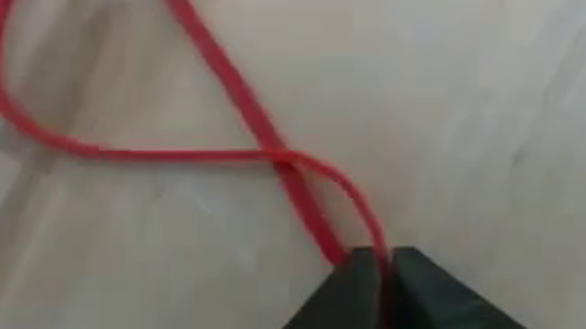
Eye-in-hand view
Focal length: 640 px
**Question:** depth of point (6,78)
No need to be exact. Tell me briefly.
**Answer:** Looks like 106 millimetres.

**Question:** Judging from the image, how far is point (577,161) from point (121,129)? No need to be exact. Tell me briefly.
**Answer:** That's roughly 73 millimetres.

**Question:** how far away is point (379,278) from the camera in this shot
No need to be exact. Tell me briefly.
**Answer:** About 92 millimetres from the camera.

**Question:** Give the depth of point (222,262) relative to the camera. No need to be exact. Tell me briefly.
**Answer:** Looks like 104 millimetres.

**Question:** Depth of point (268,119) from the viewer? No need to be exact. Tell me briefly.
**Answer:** 103 millimetres.

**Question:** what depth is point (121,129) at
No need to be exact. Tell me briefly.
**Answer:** The depth is 105 millimetres.

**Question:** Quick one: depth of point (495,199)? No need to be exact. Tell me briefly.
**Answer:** That's 101 millimetres.

